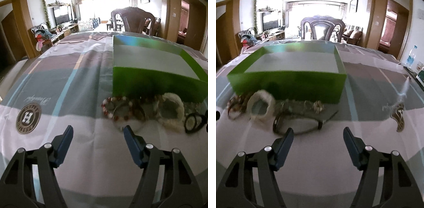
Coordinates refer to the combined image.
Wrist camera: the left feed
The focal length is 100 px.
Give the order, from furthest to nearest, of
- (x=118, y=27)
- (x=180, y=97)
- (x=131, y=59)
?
(x=118, y=27), (x=131, y=59), (x=180, y=97)

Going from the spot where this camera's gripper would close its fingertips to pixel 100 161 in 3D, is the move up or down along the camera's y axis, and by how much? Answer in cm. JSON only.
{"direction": "down", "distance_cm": 5.4}

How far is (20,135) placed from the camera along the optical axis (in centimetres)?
14.5

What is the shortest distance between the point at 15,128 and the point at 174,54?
1.785 feet

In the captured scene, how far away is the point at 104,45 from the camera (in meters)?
0.37

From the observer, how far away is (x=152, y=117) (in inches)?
6.64

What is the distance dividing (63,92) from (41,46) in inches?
117.61

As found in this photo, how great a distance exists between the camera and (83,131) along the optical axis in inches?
6.17

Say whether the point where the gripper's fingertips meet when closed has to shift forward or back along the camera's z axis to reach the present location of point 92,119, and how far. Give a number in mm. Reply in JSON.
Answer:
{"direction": "forward", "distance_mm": 39}

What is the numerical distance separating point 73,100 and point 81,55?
213 mm

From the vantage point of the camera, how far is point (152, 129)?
15.4cm

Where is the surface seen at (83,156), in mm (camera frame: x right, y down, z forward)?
(-29, 81, 132)

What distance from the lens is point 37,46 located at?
2.02 meters

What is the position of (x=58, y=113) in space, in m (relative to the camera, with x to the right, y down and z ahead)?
(-0.089, 0.020, 0.179)

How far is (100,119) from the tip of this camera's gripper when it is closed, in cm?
4.0

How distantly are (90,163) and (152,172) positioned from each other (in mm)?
106

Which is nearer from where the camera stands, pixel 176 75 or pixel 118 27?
pixel 176 75

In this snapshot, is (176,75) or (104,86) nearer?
(176,75)

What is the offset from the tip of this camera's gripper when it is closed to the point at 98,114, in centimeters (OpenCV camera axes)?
(-0.2, -1.2, 4.6)

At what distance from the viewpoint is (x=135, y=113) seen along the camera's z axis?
6.77 inches

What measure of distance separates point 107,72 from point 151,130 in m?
0.17

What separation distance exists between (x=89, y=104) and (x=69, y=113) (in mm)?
41

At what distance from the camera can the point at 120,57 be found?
9.98 inches

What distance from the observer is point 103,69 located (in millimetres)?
260

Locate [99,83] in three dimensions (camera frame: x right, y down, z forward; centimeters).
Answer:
(-1.0, -4.8, 22.6)

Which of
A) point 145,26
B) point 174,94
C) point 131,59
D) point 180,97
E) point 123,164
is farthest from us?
point 145,26

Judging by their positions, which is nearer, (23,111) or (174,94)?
(174,94)
